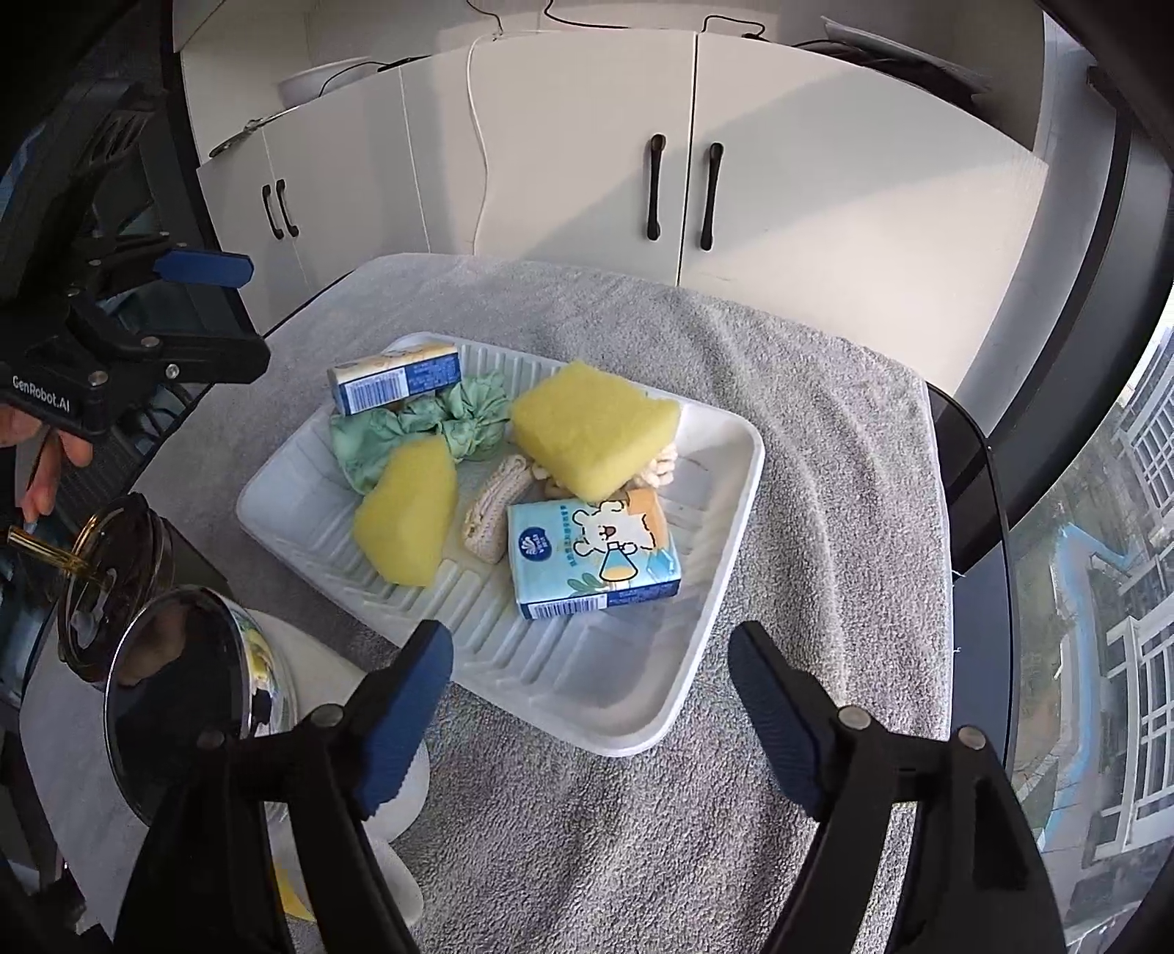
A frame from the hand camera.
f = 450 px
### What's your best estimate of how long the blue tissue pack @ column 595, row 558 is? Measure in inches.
2.9

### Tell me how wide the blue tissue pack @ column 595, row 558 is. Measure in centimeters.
5.1

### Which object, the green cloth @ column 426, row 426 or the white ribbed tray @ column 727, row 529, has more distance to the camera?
green cloth

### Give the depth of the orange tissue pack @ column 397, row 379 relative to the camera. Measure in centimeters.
22.5

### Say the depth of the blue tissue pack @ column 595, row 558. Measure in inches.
7.8

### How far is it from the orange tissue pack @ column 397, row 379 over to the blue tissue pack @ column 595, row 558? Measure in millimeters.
146

